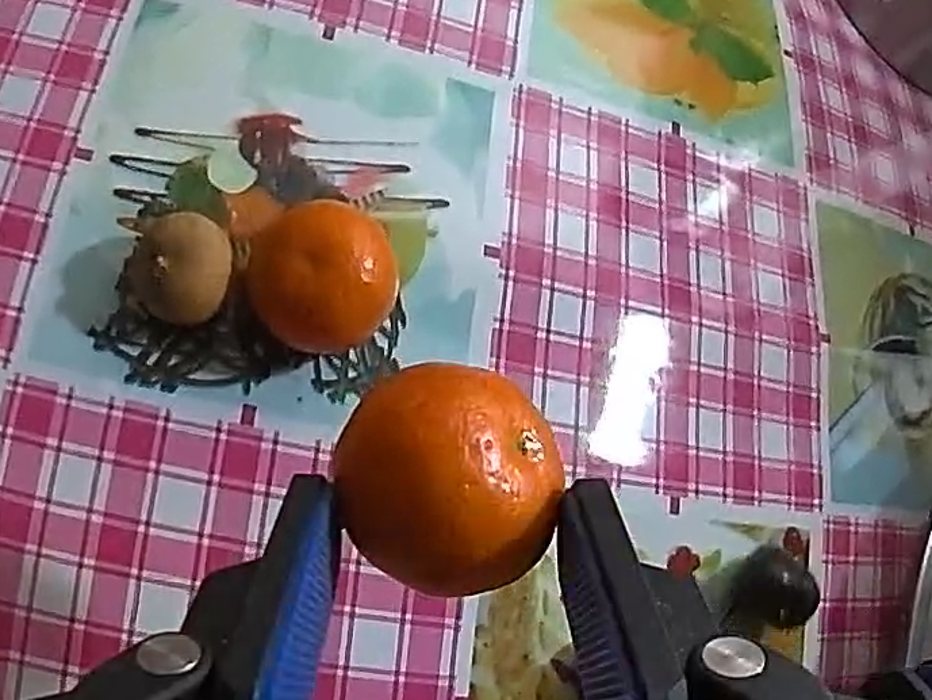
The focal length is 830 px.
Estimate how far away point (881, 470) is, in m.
0.261
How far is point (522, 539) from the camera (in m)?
0.116
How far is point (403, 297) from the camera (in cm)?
22.4
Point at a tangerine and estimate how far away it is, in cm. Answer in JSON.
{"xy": [449, 478], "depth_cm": 11.4}
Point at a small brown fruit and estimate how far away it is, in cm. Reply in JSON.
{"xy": [183, 266], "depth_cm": 18.5}
